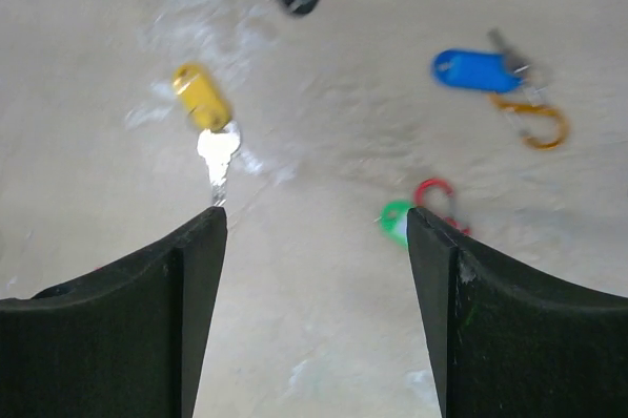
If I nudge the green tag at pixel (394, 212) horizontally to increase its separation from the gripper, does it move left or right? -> Right
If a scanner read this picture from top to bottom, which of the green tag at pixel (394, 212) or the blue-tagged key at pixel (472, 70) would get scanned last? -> The green tag
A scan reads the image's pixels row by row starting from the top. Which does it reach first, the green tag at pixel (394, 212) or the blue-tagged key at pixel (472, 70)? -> The blue-tagged key
